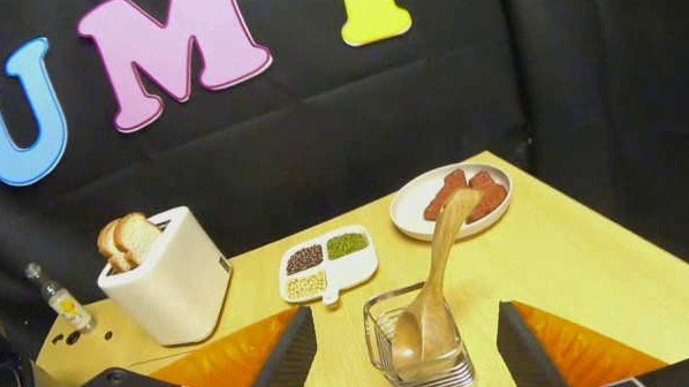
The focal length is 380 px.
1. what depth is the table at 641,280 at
30.0 cm
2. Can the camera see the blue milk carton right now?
nope
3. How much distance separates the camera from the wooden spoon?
29.7 cm
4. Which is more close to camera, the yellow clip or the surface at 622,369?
not in this picture
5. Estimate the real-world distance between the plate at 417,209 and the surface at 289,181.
30.0 cm
